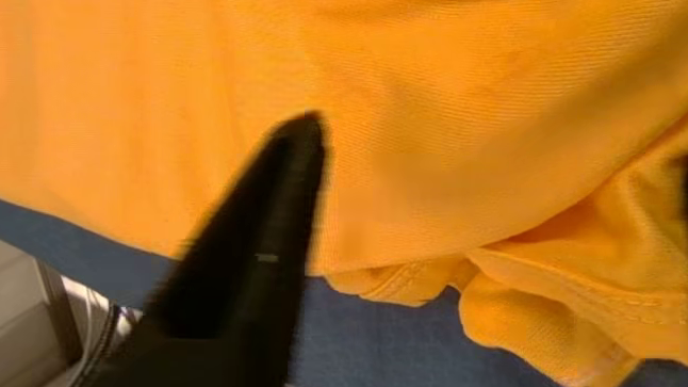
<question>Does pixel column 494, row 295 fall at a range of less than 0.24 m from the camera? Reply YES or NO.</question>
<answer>YES.</answer>
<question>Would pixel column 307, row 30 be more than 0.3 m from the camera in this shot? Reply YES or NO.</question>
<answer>NO.</answer>
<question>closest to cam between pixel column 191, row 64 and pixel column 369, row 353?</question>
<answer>pixel column 191, row 64</answer>
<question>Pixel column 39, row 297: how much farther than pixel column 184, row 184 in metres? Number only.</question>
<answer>1.370</answer>
